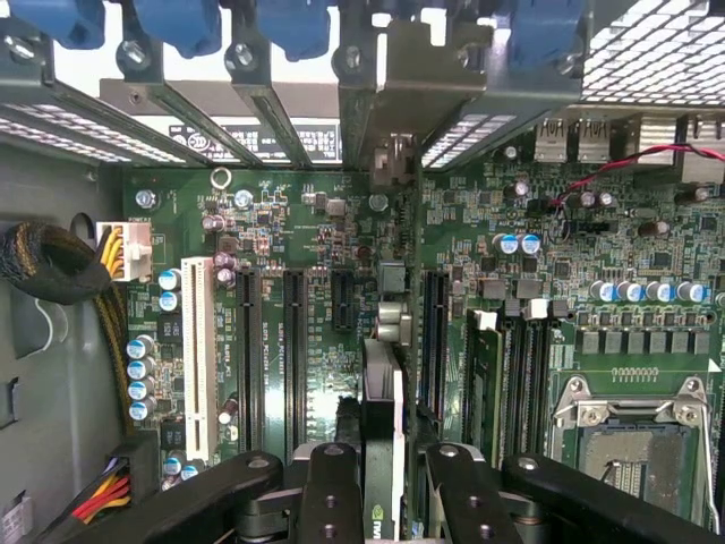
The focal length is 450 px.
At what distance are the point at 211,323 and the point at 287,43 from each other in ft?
0.460

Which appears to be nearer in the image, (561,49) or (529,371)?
(561,49)

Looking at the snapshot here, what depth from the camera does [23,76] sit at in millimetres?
83

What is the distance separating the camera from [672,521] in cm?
7.8

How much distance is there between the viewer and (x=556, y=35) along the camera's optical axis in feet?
0.243

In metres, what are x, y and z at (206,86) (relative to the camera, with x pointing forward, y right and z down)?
(0.090, -0.031, -0.039)

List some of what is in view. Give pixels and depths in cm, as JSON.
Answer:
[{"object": "motherboard", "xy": [284, 217], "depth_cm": 19.3}, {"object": "gpu", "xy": [384, 391], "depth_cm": 13.2}, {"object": "processor socket", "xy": [634, 443], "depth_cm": 20.7}, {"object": "memory stick", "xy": [486, 380], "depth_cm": 18.9}]

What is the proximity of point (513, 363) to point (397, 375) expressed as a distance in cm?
8.9

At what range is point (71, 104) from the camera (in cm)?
9.8

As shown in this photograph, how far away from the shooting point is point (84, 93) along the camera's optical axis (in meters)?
0.093

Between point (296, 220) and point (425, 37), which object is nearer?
point (425, 37)

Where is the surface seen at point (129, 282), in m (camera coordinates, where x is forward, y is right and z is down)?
(0.193, -0.101, 0.002)

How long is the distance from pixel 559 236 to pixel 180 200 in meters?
0.166

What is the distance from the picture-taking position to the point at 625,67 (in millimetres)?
123

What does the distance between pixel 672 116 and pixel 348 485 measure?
173 mm

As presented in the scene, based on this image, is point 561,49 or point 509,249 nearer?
point 561,49

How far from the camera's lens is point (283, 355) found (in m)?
0.198

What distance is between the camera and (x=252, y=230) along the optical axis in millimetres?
193
